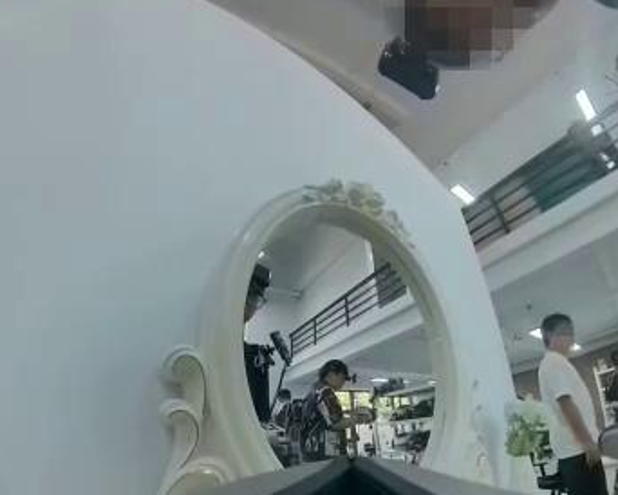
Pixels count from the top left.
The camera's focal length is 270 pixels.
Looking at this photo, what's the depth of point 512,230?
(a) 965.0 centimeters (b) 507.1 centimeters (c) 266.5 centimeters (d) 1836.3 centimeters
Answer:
(c) 266.5 centimeters
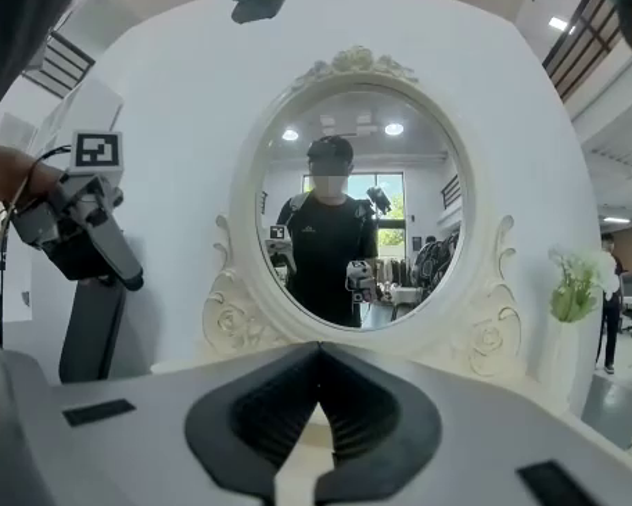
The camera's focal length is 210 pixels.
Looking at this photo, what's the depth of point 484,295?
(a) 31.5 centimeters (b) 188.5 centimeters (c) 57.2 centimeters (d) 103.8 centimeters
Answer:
(a) 31.5 centimeters
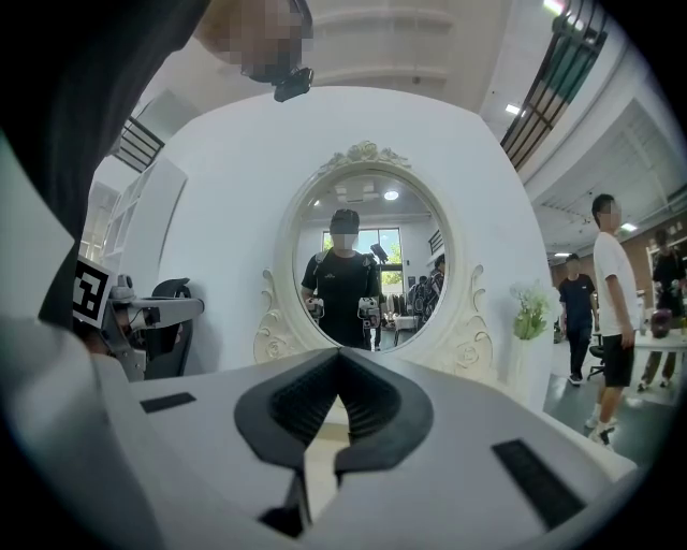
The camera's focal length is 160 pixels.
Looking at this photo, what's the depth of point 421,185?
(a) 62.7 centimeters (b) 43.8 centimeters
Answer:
(b) 43.8 centimeters
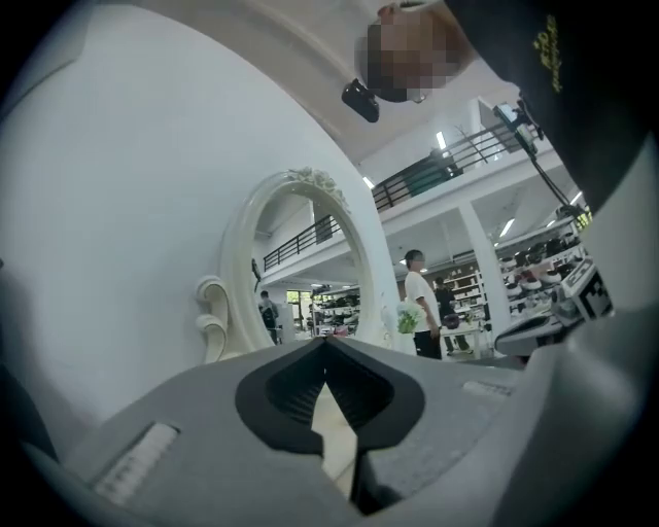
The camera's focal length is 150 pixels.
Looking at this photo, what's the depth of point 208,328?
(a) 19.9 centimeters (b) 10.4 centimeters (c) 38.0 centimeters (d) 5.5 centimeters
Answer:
(a) 19.9 centimeters
